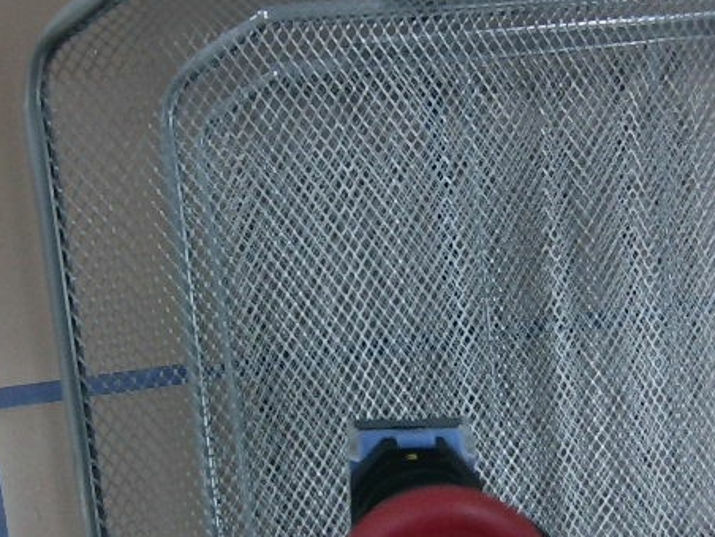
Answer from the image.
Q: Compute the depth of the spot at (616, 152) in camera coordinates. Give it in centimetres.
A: 33.1 cm
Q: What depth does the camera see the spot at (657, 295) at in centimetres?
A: 34.0 cm
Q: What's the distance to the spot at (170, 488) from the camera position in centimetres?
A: 36.6 cm
